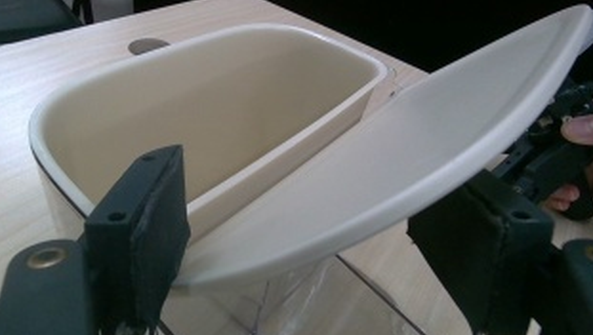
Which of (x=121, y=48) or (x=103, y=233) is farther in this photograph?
(x=121, y=48)

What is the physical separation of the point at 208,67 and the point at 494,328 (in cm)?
16.0

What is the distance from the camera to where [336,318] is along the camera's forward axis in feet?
0.83

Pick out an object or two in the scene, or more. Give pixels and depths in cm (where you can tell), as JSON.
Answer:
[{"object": "empty tray", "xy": [237, 99], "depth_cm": 21.9}, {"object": "tilted lid", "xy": [428, 128]}]

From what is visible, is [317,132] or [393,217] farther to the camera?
[317,132]

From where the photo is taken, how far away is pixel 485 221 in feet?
0.25

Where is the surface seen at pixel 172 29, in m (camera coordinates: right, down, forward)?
(-0.154, -0.171, 0.493)

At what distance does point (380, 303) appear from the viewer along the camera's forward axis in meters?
0.27

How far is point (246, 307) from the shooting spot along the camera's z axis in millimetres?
244

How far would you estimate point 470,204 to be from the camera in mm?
81

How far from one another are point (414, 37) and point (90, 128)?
0.82 metres

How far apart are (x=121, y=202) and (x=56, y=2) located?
1.22m

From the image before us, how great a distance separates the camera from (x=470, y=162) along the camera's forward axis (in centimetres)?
7.4

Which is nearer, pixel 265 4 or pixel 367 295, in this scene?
pixel 367 295

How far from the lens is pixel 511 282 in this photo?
75mm

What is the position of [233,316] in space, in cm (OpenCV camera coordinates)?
(-3.7, 8.5, 23.8)

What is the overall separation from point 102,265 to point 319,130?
0.340 feet

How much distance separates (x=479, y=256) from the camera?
0.259ft
